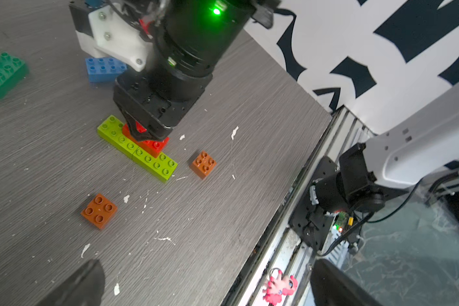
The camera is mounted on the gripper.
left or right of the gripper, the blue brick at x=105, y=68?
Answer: Left, that's it.
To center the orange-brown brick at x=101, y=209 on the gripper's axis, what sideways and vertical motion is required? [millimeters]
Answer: Move 132 millimetres to the left and 104 millimetres down.
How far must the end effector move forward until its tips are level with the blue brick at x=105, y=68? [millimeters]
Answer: That'd be 326 millimetres.
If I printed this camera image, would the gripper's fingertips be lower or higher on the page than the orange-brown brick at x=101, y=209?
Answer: The gripper's fingertips are lower in the camera image.
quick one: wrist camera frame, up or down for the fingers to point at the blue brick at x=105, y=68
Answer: I'd say up.
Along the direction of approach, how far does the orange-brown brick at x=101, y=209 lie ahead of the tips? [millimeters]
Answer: Estimated 157 millimetres.
